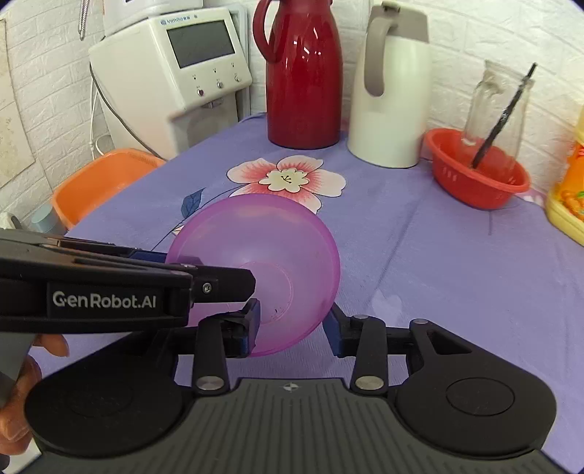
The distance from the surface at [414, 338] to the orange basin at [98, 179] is 32 inches.
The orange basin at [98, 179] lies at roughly 24 inches from the camera.
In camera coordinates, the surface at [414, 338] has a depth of 3 inches.
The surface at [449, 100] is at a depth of 15 inches.
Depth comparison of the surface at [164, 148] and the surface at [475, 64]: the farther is the surface at [164, 148].
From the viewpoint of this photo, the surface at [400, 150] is 15 inches away.
